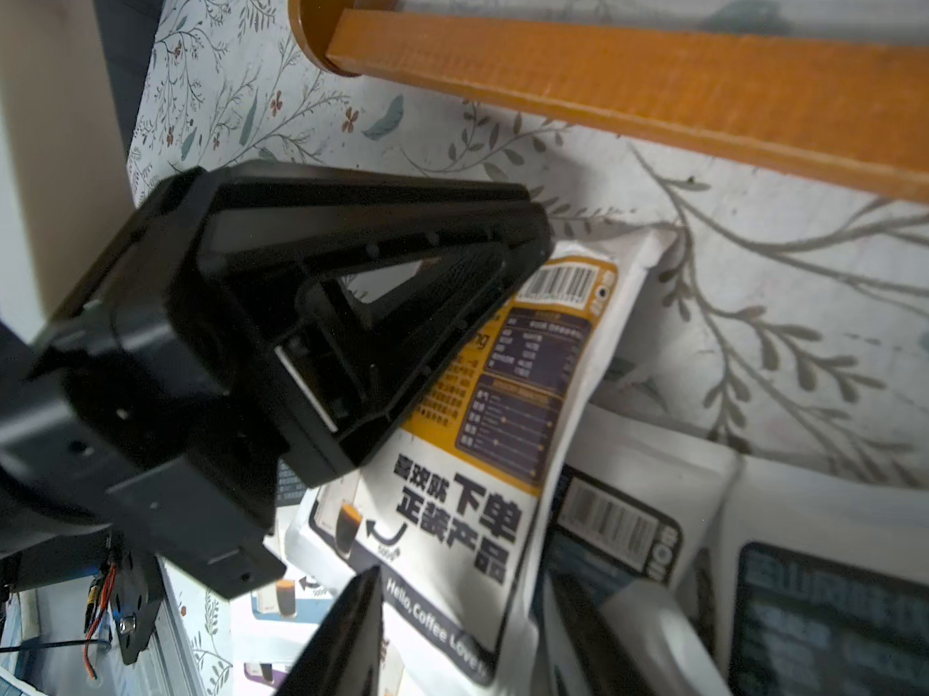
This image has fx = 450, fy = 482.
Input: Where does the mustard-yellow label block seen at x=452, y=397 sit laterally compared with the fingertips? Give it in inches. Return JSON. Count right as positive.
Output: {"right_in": -0.2}
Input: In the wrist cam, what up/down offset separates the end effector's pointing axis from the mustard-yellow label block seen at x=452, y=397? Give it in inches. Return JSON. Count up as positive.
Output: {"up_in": 0.9}
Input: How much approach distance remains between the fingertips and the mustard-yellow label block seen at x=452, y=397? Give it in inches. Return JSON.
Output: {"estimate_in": 1.6}
